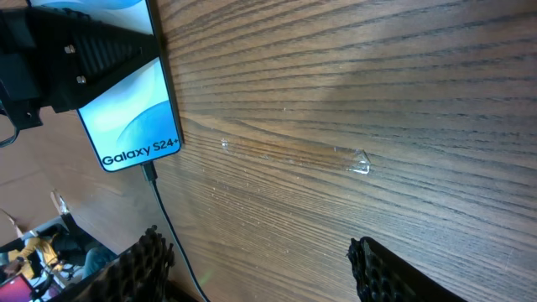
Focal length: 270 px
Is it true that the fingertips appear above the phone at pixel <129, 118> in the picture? No.
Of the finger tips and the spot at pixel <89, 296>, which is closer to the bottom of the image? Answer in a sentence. The spot at pixel <89, 296> is nearer the bottom of the image than the finger tips.
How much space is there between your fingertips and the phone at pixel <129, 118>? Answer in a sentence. Distance from the claw tips to the phone at pixel <129, 118> is estimated at 8.1in.
